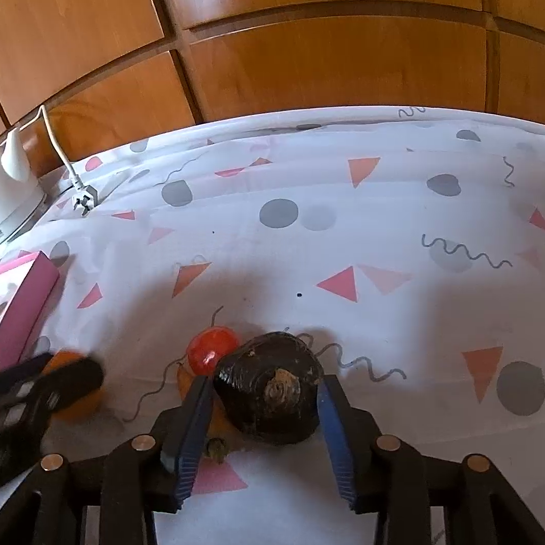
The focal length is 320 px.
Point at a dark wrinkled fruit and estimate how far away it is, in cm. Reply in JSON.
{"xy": [267, 383], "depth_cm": 12.2}
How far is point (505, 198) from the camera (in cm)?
19.4
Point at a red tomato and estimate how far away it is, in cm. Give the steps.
Location: (216, 342)
Opposite edges: (190, 367), (229, 328)
Apparent size = sqrt((229 - 190)^2 + (367 - 328)^2) = 55 px
Physical size: about 2.7 cm
Depth = focal length * physical size / apparent size = 320 * 2.7 / 55 = 15.7 cm
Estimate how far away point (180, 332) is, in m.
0.182
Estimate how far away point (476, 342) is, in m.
0.137
